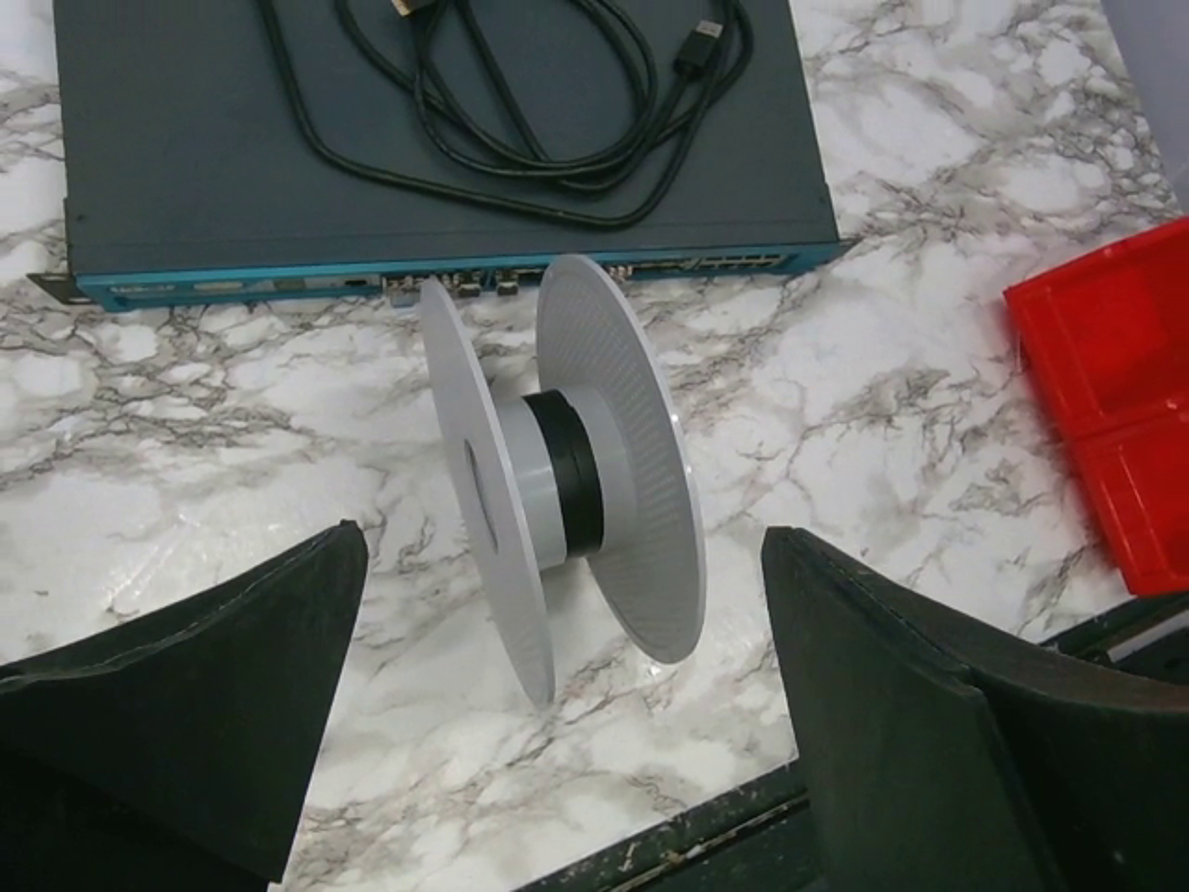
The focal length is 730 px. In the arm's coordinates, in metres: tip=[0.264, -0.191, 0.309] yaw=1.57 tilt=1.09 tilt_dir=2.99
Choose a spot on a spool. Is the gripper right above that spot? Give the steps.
Spool: at (567, 472)
Where the gripper would land: (456, 580)
Offset right in the picture: about 0.034 m
Offset up in the picture: about 0.042 m
Picture right, in the arm's axes = (cos(yaw), sin(yaw)) = (cos(1.57), sin(1.57)) = (0.001, 1.000)
Picture up, in the arm's axes = (-sin(yaw), cos(yaw)) = (-1.000, 0.001)
Move = offset right * picture right + offset up * picture up = 0.034 * (0.001, 1.000) + 0.042 * (-1.000, 0.001) = (-0.042, 0.034) m
New position = tip + move = (0.264, -0.191) + (-0.042, 0.034) = (0.222, -0.157) m
Length of the move = sqrt((-0.042)^2 + 0.034^2) = 0.054 m
Lined up (within 0.02 m)? 0.054 >= 0.02, so no
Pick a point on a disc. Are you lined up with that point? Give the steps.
Disc: at (591, 342)
Where the gripper would land: (456, 580)
Offset right in the picture: about 0.044 m
Offset up in the picture: about 0.099 m
Picture right, in the arm's axes = (cos(yaw), sin(yaw)) = (cos(1.57), sin(1.57)) = (0.001, 1.000)
Picture up, in the arm's axes = (-sin(yaw), cos(yaw)) = (-1.000, 0.001)
Move = offset right * picture right + offset up * picture up = 0.044 * (0.001, 1.000) + 0.099 * (-1.000, 0.001) = (-0.099, 0.044) m
New position = tip + move = (0.264, -0.191) + (-0.099, 0.044) = (0.165, -0.147) m
Length of the move = sqrt((-0.099)^2 + 0.044^2) = 0.108 m
Lined up (within 0.02 m)? 0.108 >= 0.02, so no
